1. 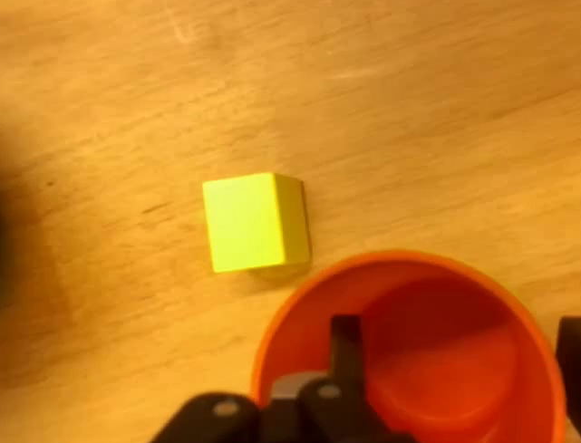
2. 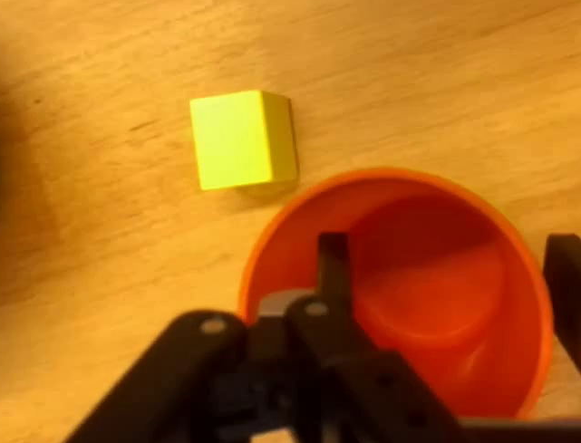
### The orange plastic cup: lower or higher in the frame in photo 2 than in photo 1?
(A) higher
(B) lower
A

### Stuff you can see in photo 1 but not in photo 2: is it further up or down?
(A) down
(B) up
B

